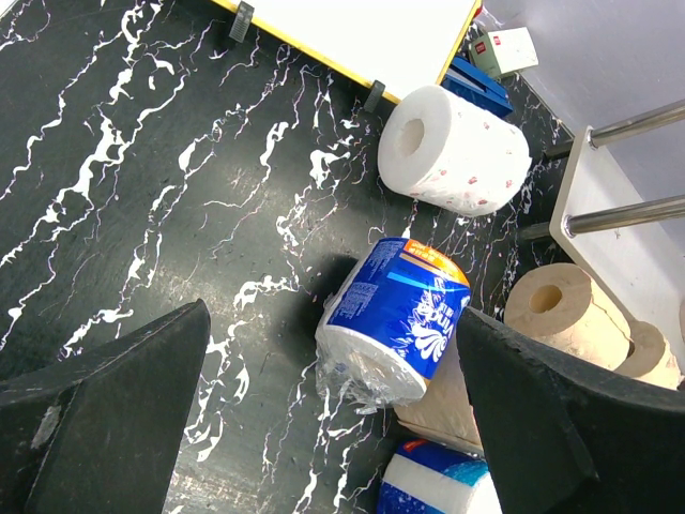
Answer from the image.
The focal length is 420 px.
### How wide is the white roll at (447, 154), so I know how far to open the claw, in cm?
about 10.0 centimetres

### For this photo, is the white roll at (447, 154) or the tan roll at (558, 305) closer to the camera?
the white roll

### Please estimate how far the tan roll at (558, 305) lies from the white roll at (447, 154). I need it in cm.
about 24.0 centimetres

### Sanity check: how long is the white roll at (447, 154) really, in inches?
about 6.0 inches

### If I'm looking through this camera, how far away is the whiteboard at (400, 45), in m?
about 0.422 metres

